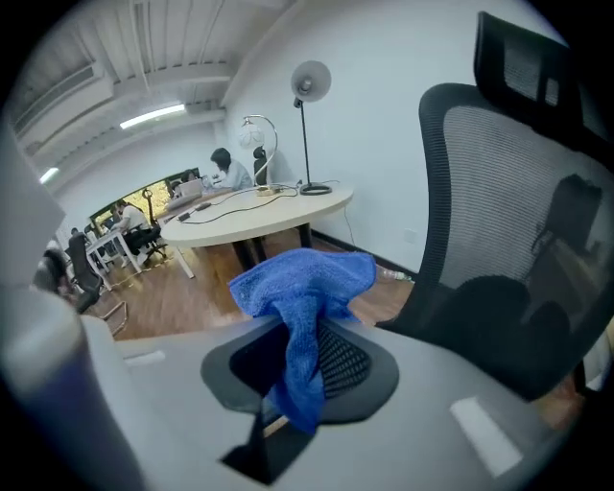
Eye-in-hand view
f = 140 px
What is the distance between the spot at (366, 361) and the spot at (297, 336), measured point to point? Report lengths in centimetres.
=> Around 5 cm
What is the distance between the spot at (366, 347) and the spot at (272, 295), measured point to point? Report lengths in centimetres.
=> Around 7 cm
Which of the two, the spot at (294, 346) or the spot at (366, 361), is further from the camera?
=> The spot at (294, 346)
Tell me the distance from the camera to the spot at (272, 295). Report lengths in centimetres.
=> Around 9 cm
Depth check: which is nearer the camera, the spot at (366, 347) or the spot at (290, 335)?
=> The spot at (366, 347)
